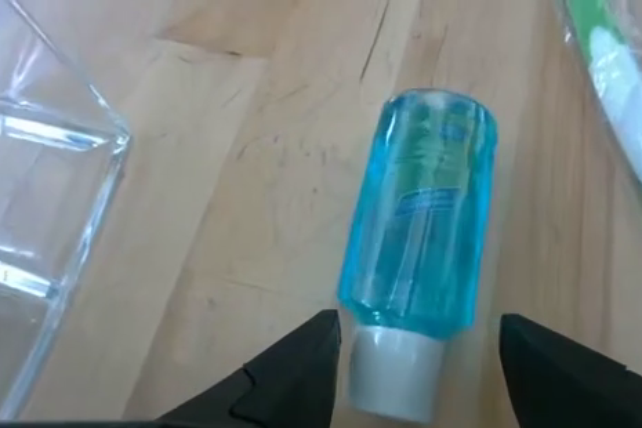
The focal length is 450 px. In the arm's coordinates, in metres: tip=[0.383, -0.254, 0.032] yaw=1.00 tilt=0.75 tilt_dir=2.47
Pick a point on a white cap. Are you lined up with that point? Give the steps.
White cap: pixel (390, 373)
Spot straight below the gripper: (420, 331)
Gap right in the picture ≈ -0.008 m
Gap up in the picture ≈ -0.010 m
Picture right, in the arm's axes = (cos(yaw), sin(yaw)) = (cos(1.00), sin(1.00)) = (0.540, 0.841)
Picture up, in the arm's axes = (-sin(yaw), cos(yaw)) = (-0.841, 0.540)
Move = gap right × picture right + gap up × picture up = -0.008 × (0.540, 0.841) + (-0.010) × (-0.841, 0.540) = (0.004, -0.012) m
Goal = tip + move = (0.383, -0.254) + (0.004, -0.012) = (0.387, -0.266) m
Distance to move = √(0.004² + (-0.012)²) = 0.013 m
Lined up (within 0.02 m)? 0.013 < 0.02, so yes
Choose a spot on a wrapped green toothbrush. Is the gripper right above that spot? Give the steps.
Wrapped green toothbrush: pixel (631, 124)
Spot straight below the gripper: (420, 331)
Gap right in the picture ≈ 0.067 m
Gap up in the picture ≈ 0.064 m
Picture right, in the arm's axes = (cos(yaw), sin(yaw)) = (cos(1.00), sin(1.00)) = (0.540, 0.841)
Picture up, in the arm's axes = (-sin(yaw), cos(yaw)) = (-0.841, 0.540)
Move = gap right × picture right + gap up × picture up = 0.067 × (0.540, 0.841) + 0.064 × (-0.841, 0.540) = (-0.018, 0.091) m
Goal = tip + move = (0.383, -0.254) + (-0.018, 0.091) = (0.365, -0.163) m
Distance to move = √((-0.018)² + 0.091²) = 0.093 m
Lined up (within 0.02 m)? 0.093 ≥ 0.02, so no
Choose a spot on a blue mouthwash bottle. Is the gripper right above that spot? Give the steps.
Blue mouthwash bottle: pixel (416, 207)
Spot straight below the gripper: (420, 331)
Gap right in the picture ≈ -0.001 m
Gap up in the picture ≈ 0.030 m
Picture right, in the arm's axes = (cos(yaw), sin(yaw)) = (cos(1.00), sin(1.00)) = (0.540, 0.841)
Picture up, in the arm's axes = (-sin(yaw), cos(yaw)) = (-0.841, 0.540)
Move = gap right × picture right + gap up × picture up = -0.001 × (0.540, 0.841) + 0.030 × (-0.841, 0.540) = (-0.026, 0.015) m
Goal = tip + move = (0.383, -0.254) + (-0.026, 0.015) = (0.357, -0.239) m
Distance to move = √((-0.026)² + 0.015²) = 0.030 m
Lined up (within 0.02 m)? 0.030 ≥ 0.02, so no
